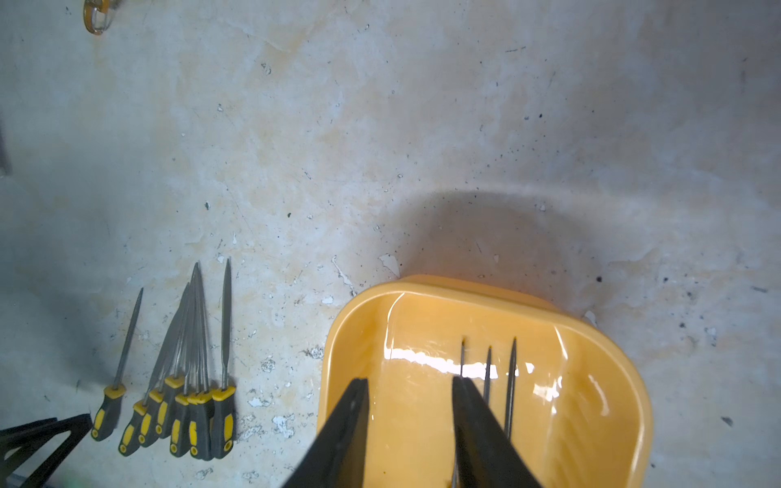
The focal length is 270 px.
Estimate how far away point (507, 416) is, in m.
0.199
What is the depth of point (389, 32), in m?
0.196
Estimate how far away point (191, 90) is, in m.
0.241
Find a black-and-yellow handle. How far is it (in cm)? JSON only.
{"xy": [107, 417], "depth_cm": 29.6}
